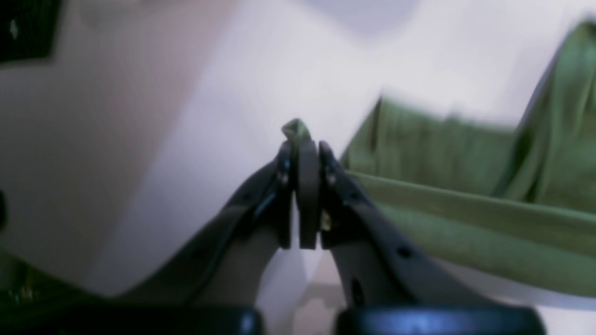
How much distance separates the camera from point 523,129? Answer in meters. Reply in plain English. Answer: The depth of point 523,129 is 0.206 meters.
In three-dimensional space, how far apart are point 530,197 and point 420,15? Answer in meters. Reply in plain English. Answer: The Euclidean distance from point 530,197 to point 420,15 measures 0.183 meters.
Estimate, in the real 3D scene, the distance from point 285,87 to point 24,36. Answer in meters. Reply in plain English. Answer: A string stretched from point 285,87 to point 24,36 would measure 0.446 meters.
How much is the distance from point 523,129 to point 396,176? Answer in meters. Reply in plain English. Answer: The distance of point 523,129 from point 396,176 is about 0.107 meters.
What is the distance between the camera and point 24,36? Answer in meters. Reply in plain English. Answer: The picture puts point 24,36 at a depth of 0.381 meters.
